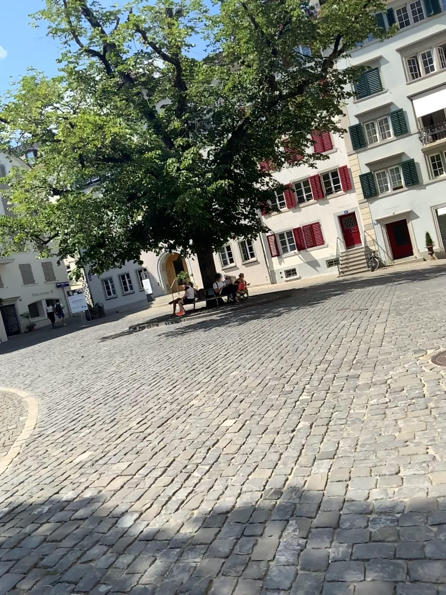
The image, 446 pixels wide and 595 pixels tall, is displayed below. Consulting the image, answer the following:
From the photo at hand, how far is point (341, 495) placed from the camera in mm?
2789

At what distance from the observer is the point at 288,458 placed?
136 inches

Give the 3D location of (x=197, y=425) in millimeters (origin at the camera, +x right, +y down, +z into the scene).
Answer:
(-245, 1200, 4609)

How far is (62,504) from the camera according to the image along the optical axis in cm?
345

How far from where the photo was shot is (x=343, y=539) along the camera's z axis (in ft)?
7.77

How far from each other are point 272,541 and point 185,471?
1228 mm

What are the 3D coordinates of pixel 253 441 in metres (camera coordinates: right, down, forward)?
(0.23, 1.14, 3.88)

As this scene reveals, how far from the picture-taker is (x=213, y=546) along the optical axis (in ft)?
8.48

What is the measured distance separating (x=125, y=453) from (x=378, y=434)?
2.13 meters

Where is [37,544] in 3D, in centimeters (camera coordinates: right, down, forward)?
(-113, 150, 301)

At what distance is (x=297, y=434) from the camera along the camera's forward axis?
3.82 meters

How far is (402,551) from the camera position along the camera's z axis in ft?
7.20

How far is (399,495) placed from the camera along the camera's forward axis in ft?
8.71

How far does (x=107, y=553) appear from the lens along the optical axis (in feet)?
9.06
